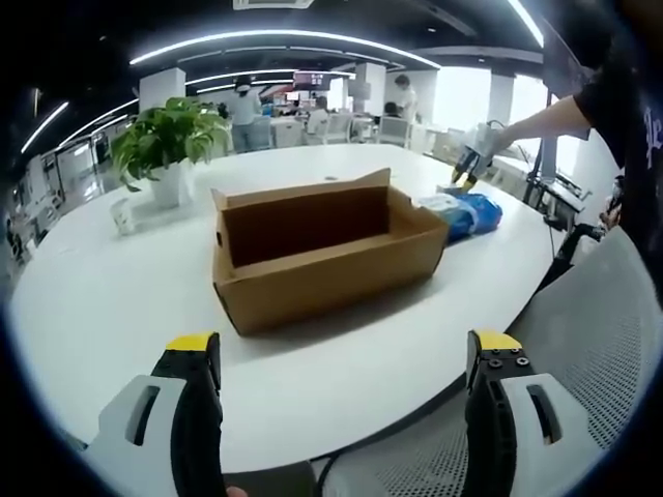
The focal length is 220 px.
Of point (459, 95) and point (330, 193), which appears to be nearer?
point (330, 193)

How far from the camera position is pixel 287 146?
3035 millimetres

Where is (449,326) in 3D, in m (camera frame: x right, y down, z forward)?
(0.140, 0.110, 0.242)

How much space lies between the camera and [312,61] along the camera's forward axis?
4.734 m

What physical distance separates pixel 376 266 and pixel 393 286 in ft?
0.198

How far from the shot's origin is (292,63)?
4.634 metres

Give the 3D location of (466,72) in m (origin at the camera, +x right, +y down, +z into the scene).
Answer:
(3.114, -4.140, 3.517)

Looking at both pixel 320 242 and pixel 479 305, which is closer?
pixel 479 305

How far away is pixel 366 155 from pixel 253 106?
211.2 cm

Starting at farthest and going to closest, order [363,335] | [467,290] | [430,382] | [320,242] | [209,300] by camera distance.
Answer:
[320,242] > [467,290] > [209,300] > [363,335] > [430,382]

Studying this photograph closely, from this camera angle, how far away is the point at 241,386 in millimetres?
170

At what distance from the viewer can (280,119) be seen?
3078 mm

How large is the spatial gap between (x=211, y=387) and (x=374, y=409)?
166mm

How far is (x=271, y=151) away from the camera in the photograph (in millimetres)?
1014

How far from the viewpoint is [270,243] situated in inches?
13.09

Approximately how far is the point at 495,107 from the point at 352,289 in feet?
18.645

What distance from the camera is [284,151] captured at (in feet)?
3.268

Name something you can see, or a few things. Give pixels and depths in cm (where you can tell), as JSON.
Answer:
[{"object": "small white cup", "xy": [123, 215]}, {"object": "blue packs", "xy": [472, 212], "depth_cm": 40.2}, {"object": "brown cardboard shoe box", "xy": [322, 249], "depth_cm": 36.3}, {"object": "round white table", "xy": [105, 301]}, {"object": "potted green plant", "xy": [171, 140], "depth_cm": 36.9}]
